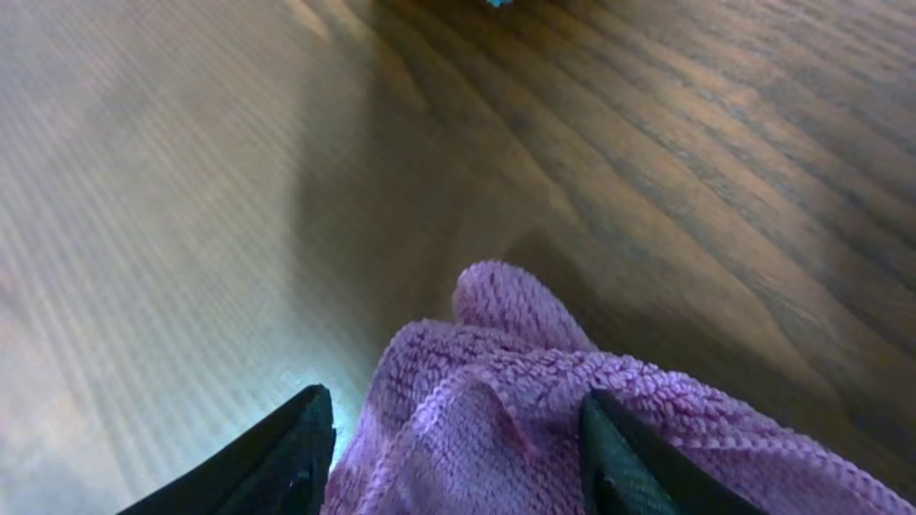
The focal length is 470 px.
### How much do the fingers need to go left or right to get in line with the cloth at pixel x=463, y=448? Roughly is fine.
Right by 2 millimetres.

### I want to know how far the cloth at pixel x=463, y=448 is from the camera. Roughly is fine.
103 millimetres.

